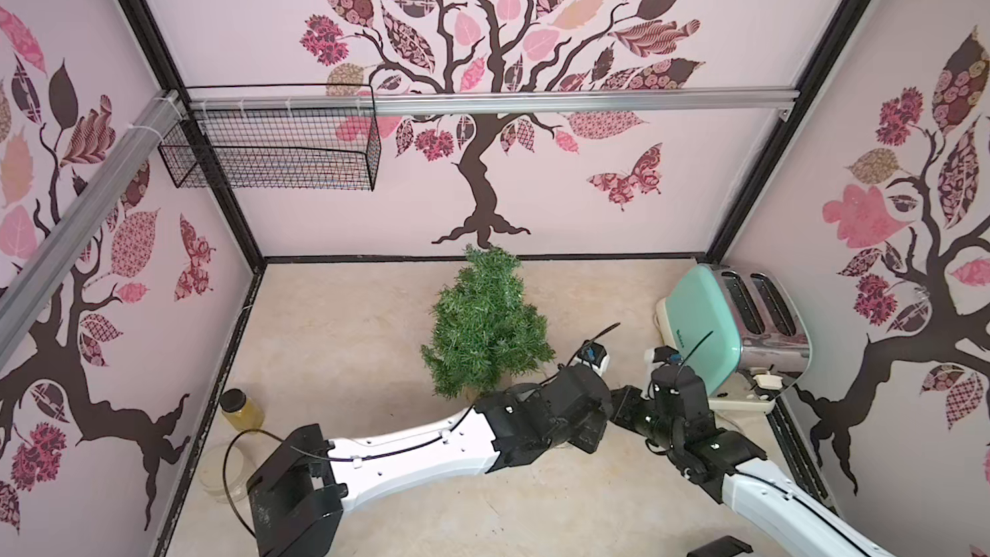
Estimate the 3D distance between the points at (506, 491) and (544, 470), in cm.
8.0
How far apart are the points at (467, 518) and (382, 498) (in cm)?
42.2
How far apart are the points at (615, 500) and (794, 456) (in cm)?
37.6
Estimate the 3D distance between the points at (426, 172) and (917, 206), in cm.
86.6
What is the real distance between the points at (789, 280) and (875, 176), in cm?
24.2
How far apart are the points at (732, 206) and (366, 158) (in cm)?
87.7
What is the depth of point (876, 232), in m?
0.793
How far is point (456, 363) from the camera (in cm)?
78.2
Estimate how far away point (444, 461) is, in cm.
49.7
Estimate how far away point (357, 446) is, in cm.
47.1
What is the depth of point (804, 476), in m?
0.910
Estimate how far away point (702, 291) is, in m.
0.933
